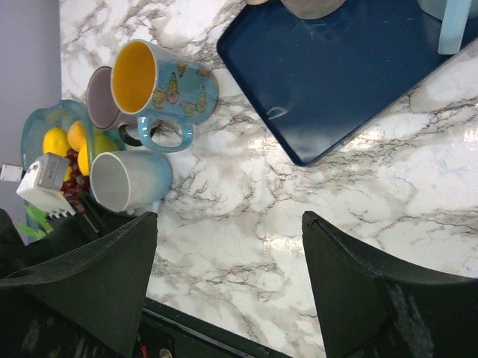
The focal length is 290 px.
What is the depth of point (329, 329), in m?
0.10
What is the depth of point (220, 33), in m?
0.41
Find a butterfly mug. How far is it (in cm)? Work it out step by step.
Location: (175, 89)
Edges: (111, 79), (204, 119)
Apparent span = √((204 - 111)² + (119 - 79)²) = 101 px
Physical span ≈ 12.8 cm
Depth = focal length · physical span / apparent span = 290 · 12.8 / 101 = 36.8 cm
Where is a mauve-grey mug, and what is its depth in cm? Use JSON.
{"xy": [98, 98], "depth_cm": 44.7}
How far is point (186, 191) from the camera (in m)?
0.46
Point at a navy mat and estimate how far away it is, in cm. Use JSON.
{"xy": [336, 74], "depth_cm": 32.4}
